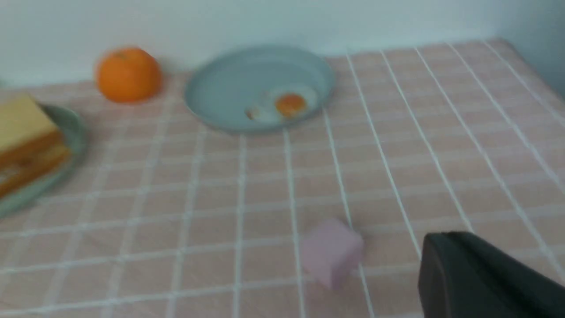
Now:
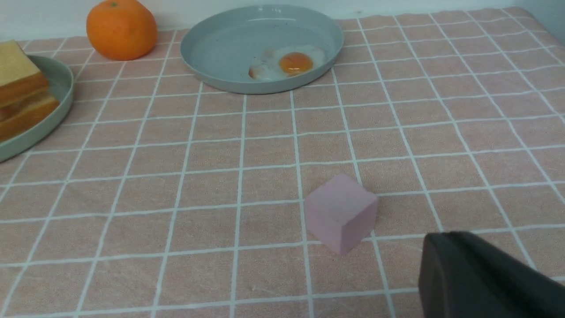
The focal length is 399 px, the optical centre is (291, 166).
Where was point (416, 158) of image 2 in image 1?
[401, 195]
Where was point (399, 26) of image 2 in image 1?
[387, 62]
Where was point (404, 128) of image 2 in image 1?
[390, 166]
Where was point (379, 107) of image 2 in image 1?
[368, 146]
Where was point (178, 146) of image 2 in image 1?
[182, 190]
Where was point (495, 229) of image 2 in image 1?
hidden
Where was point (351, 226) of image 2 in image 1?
[339, 266]
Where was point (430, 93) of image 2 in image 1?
[414, 130]
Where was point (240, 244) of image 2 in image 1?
[240, 282]
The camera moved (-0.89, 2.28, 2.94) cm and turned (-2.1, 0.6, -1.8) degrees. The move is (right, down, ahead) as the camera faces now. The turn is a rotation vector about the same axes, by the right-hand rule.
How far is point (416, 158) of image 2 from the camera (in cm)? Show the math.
In image 1: (401, 195)
Lens distortion: small
With the camera's turn undone = (401, 195) rotated by (2.1, -0.6, 1.8) degrees = (396, 184)
Parallax in y = 184 - 158 = 26 px
Pixels from centre = 184 - 166 = 18 px
Depth = (focal length * move down - pixels from centre * move ahead) / parallax = (399 * 2.28 - 18 * 2.94) / 26 = (909.72 - 52.92) / 26 = 856.8 / 26 = 33.0 cm
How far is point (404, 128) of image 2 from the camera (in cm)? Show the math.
In image 1: (390, 166)
Lens distortion: small
With the camera's turn undone = (390, 166) rotated by (2.1, -0.6, 1.8) degrees = (386, 154)
Parallax in y = 154 - 128 = 26 px
Pixels from centre = 154 - 166 = -12 px
Depth = (focal length * move down - pixels from centre * move ahead) / parallax = (399 * 2.28 - (-12) * 2.94) / 26 = (909.72 - (-35.28)) / 26 = 945 / 26 = 36.3 cm
